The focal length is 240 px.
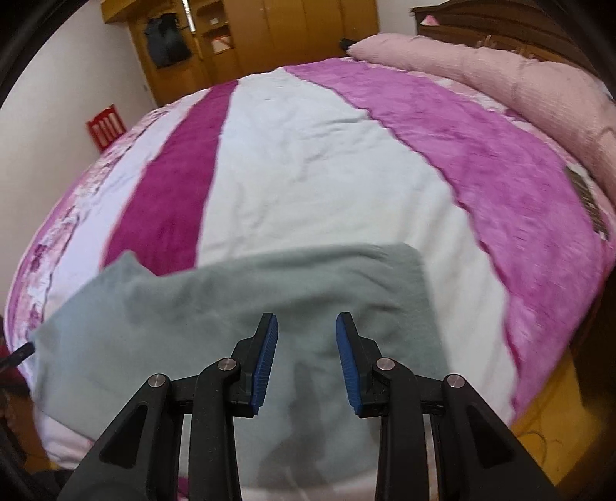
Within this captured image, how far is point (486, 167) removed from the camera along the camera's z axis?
242 millimetres

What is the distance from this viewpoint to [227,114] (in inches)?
20.02

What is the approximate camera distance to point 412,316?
13.6cm

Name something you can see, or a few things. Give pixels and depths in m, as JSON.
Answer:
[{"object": "pink-and-white quilted bed cover", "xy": [316, 161], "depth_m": 0.285}]

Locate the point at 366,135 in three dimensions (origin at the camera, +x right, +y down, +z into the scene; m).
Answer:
(0.087, -0.184, 0.315)

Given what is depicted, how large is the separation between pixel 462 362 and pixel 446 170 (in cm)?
21.6

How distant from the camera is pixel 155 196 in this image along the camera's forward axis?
12.22 inches

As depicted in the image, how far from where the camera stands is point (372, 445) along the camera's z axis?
0.11 metres

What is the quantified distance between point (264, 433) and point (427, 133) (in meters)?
0.42

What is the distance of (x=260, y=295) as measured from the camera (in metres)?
0.16

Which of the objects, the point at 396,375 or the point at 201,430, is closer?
the point at 201,430

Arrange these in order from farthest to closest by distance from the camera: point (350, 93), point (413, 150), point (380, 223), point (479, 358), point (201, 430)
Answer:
point (350, 93)
point (413, 150)
point (380, 223)
point (479, 358)
point (201, 430)

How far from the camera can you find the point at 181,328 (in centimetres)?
17.1

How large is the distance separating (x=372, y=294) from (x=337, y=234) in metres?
0.08

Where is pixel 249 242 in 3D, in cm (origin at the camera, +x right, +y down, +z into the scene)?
(-5.7, -1.5, 22.2)

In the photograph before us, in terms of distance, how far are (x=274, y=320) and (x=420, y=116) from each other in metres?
0.45

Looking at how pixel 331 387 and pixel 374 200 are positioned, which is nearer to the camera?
pixel 331 387

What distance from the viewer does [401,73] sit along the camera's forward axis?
2.106 ft
